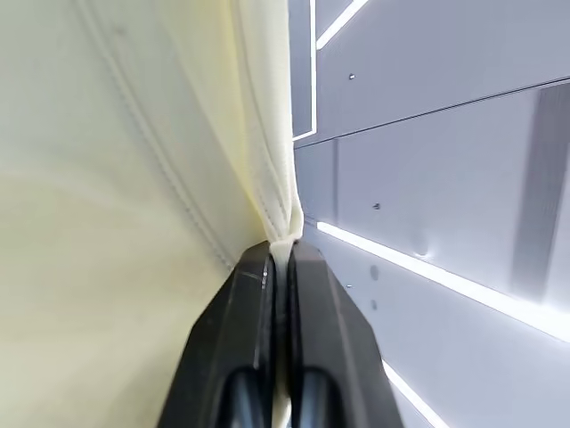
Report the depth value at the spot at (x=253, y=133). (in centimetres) roughly 7.9 centimetres
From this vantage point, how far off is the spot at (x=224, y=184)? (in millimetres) roughly 86 millimetres
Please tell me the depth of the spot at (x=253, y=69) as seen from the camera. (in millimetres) roughly 75 millimetres
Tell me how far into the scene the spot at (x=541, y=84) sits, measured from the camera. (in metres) roughly 0.993 metres
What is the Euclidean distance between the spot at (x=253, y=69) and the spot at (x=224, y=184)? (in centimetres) roughly 3.3 centimetres
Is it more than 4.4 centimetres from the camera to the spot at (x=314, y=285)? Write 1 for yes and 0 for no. 1
